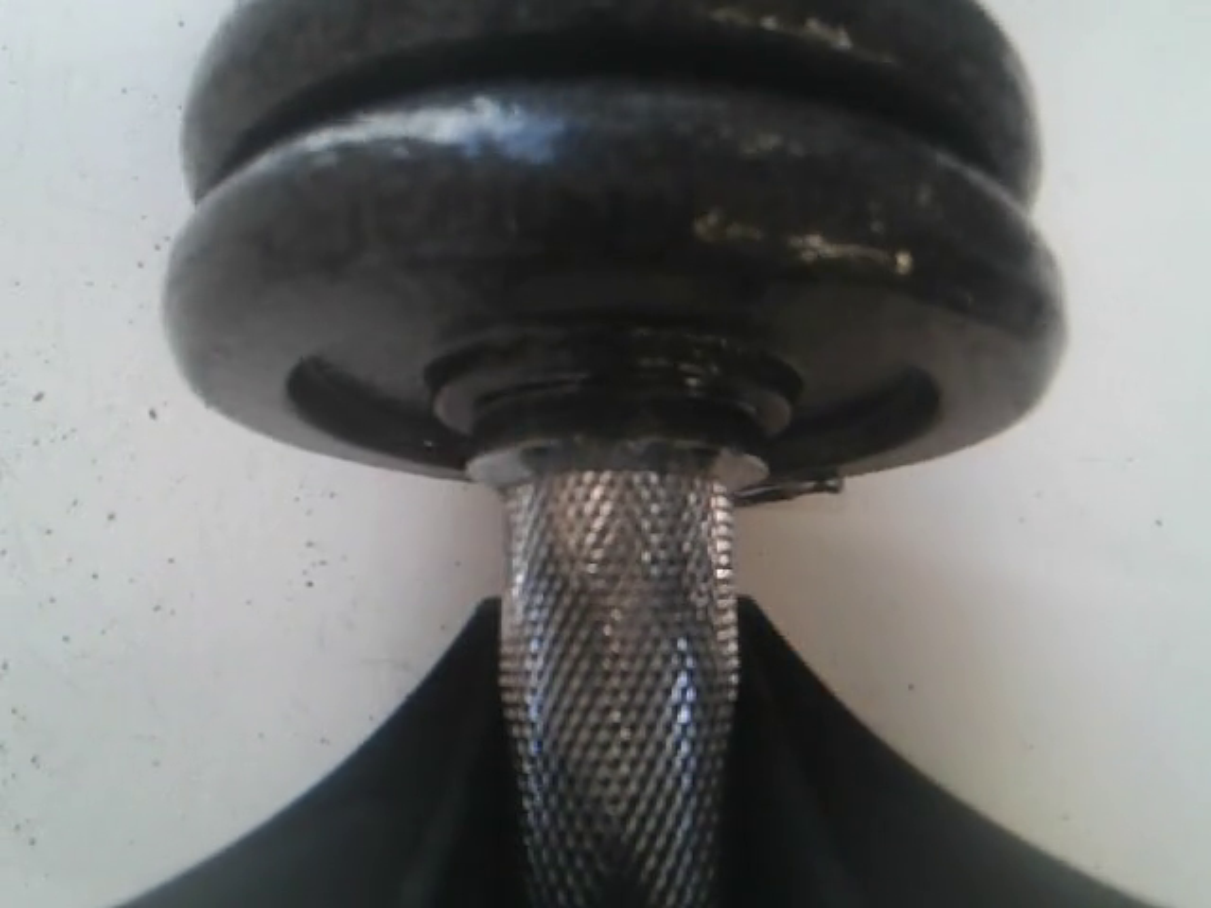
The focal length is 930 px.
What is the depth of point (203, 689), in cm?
11.4
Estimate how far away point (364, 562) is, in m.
0.120
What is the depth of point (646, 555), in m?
0.079
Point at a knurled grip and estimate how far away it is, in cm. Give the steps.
Location: (619, 661)
Edges: (502, 688), (737, 688)
Apparent span = 737 - 502 = 235 px
True span ≈ 2.2 cm
Distance = focal length · true span / apparent span = 930 · 2.2 / 235 = 8.7 cm
